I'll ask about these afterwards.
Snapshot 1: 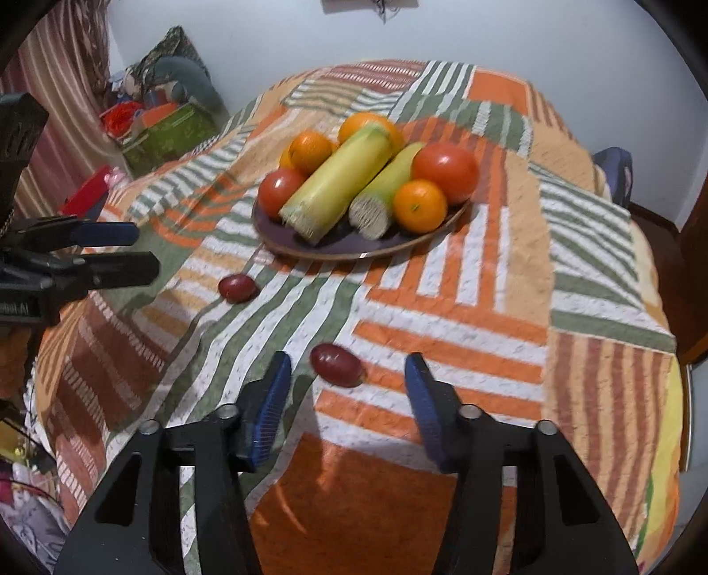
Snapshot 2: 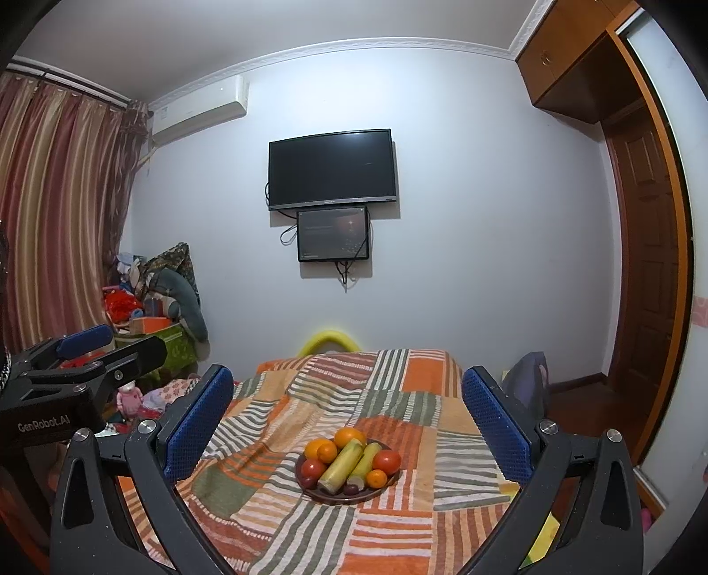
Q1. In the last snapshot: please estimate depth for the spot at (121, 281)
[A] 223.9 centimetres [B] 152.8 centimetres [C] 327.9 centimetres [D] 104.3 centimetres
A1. [B]

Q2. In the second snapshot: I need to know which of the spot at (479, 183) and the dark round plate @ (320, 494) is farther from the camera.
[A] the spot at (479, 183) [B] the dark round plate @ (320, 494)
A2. [A]

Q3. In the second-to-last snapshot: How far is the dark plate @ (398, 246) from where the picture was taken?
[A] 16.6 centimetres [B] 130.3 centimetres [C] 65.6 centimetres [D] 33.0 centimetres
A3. [A]

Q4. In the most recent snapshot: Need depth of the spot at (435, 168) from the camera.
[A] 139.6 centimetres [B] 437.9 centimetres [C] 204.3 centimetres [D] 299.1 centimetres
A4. [A]

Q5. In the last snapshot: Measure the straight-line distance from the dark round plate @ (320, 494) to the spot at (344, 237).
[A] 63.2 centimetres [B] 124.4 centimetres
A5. [B]

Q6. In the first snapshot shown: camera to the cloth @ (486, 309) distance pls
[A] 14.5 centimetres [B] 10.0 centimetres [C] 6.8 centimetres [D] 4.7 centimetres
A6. [A]

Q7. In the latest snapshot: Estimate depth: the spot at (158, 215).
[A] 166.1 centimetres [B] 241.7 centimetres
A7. [A]

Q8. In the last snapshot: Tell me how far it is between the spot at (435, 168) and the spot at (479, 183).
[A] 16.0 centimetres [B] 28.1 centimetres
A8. [B]

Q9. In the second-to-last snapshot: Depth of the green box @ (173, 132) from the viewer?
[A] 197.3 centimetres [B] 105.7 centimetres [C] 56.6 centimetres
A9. [B]

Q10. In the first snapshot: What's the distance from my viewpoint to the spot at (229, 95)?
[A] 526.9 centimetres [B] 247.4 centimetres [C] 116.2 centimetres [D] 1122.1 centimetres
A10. [C]

